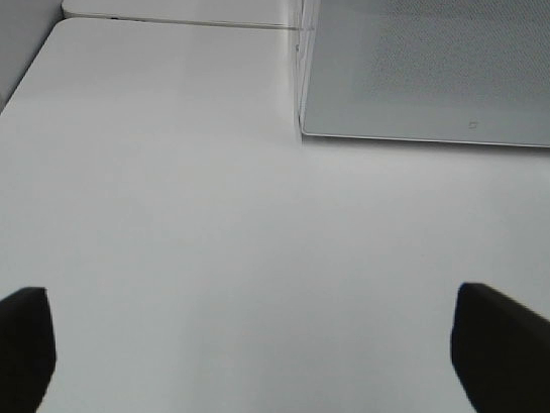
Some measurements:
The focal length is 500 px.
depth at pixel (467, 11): 39.9 cm.
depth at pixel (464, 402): 35.6 cm.
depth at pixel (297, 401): 35.0 cm.
